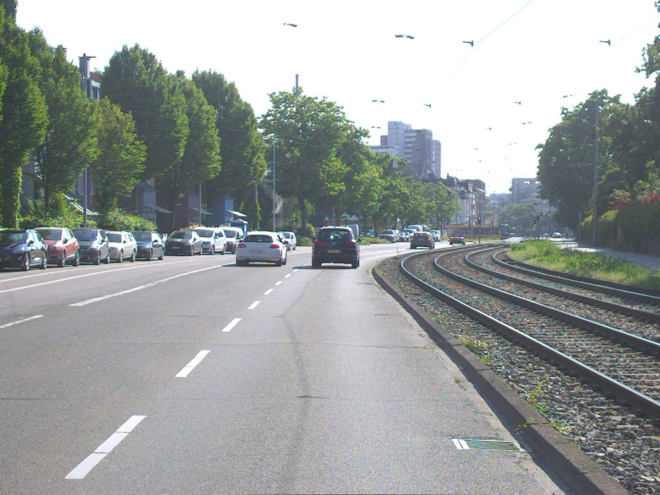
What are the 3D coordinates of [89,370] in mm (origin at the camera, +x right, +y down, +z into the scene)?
(-2615, 1323, 15385)

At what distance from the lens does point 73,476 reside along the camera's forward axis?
8.73 m

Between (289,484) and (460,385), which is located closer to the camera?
(289,484)

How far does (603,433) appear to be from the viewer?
11.0m

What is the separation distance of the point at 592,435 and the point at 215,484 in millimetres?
3380

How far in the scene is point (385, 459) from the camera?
31.9 feet

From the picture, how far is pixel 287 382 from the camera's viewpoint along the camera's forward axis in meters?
14.3

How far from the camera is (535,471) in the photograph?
931cm

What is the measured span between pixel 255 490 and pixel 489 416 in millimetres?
4031

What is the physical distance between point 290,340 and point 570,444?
10.00m

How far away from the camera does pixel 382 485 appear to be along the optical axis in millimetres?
8493

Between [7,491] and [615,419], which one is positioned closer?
[7,491]

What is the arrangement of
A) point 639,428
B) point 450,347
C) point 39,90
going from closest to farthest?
point 639,428, point 450,347, point 39,90

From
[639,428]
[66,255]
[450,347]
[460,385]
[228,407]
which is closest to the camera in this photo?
[639,428]

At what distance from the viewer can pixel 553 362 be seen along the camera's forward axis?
17.0 m

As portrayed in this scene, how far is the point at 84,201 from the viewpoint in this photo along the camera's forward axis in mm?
76524

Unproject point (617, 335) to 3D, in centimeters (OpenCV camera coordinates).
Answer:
(433, 132, 2123)

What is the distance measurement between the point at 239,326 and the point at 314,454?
12.2 m

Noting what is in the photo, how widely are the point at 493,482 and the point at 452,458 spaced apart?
922mm

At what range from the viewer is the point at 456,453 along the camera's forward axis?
9.95 metres

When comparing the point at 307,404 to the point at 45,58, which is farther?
the point at 45,58

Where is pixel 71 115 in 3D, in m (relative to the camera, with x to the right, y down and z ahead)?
(-12.74, -6.45, 69.70)

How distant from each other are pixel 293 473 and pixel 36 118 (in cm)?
5183
